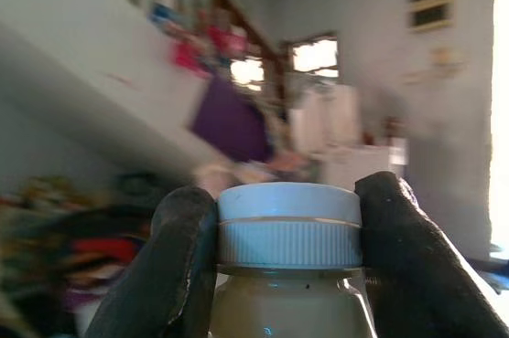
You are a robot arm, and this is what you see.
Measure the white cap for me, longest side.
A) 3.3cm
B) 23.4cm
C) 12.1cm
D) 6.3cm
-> A
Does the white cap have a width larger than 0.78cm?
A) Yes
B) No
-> A
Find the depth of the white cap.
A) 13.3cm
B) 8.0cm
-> B
